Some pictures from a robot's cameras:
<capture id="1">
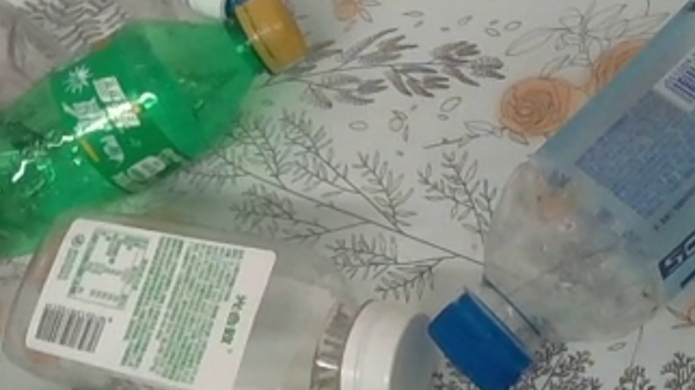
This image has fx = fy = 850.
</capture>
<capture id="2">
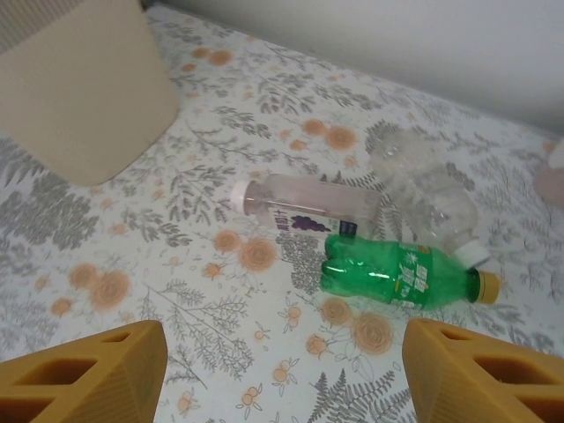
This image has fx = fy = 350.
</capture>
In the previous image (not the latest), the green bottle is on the left.
